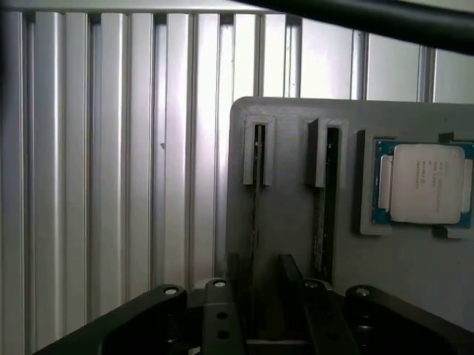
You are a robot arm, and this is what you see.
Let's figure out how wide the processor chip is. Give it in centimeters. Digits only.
4

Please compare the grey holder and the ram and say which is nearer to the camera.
ram

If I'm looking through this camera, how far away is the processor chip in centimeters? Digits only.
15

